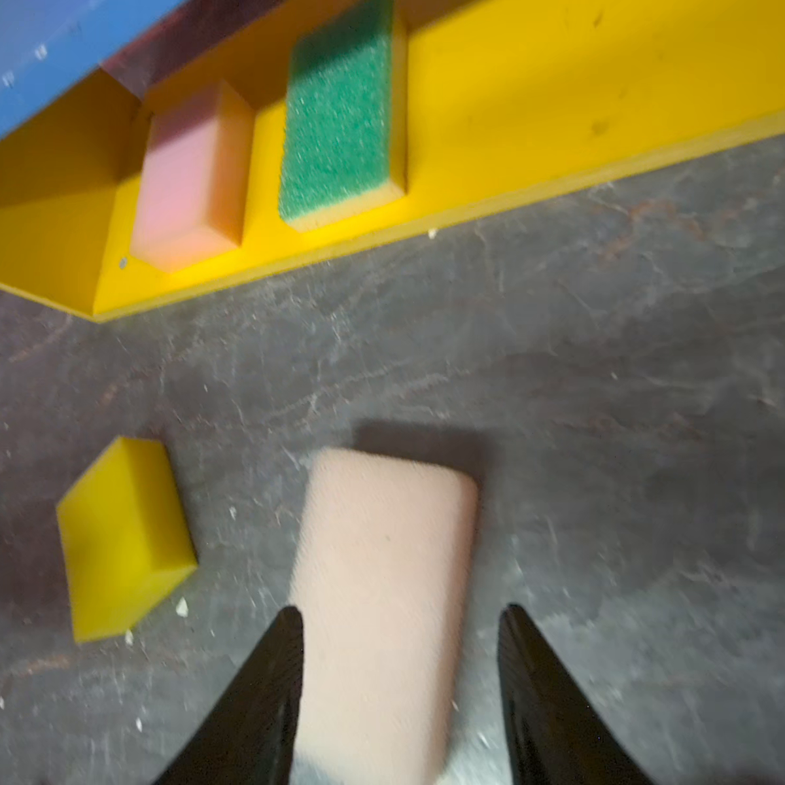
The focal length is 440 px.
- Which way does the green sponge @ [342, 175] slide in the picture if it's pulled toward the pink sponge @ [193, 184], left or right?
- left
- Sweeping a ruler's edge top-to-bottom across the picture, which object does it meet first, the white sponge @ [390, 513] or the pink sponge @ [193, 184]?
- the pink sponge
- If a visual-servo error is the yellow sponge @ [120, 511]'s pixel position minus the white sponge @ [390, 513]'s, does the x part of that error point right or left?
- left
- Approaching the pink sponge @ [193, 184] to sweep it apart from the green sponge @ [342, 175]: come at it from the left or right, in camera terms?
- right
